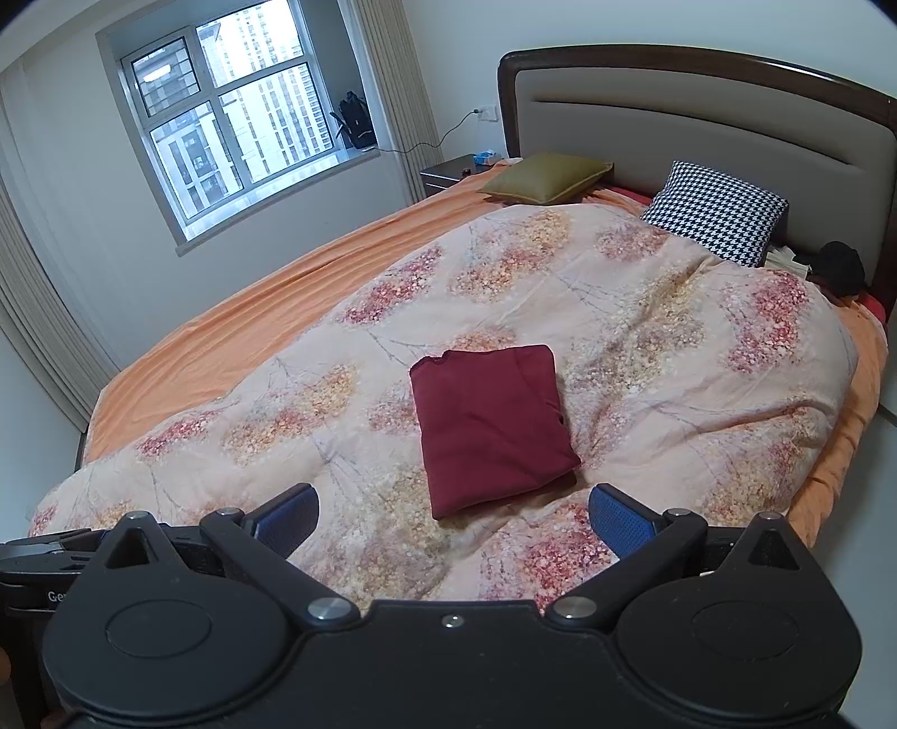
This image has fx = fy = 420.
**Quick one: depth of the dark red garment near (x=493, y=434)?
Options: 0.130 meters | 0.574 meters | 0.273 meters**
0.574 meters

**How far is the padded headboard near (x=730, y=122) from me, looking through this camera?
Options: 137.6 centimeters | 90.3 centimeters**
90.3 centimeters

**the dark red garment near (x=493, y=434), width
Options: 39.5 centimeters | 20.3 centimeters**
20.3 centimeters

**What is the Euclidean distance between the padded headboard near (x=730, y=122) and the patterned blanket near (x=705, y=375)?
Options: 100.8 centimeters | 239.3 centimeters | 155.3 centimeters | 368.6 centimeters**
100.8 centimeters

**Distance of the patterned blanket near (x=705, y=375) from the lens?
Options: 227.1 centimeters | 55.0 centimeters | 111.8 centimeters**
55.0 centimeters

